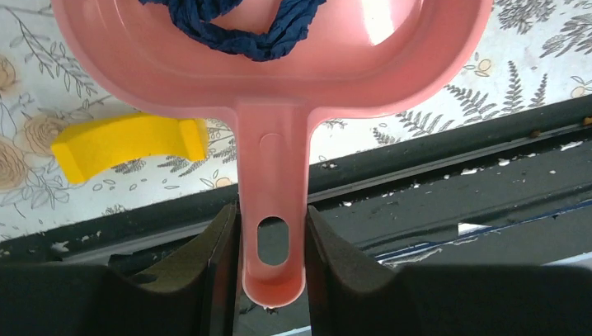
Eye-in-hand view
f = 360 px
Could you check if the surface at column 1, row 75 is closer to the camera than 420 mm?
yes
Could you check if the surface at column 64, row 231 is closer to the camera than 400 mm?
yes
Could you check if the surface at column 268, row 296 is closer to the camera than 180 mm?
yes
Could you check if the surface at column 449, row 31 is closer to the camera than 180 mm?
yes
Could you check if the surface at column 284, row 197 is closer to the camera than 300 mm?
yes
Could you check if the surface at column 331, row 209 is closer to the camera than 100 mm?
no
